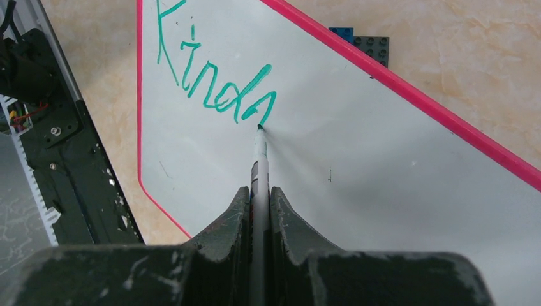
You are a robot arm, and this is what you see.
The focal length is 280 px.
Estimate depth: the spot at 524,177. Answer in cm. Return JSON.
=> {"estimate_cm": 11.5}
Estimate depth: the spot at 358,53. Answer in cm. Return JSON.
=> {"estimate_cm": 12.9}
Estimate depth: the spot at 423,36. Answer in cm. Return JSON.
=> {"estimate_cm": 36.0}
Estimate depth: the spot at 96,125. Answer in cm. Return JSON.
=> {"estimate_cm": 42.1}
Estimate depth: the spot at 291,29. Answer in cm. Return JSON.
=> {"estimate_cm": 14.1}
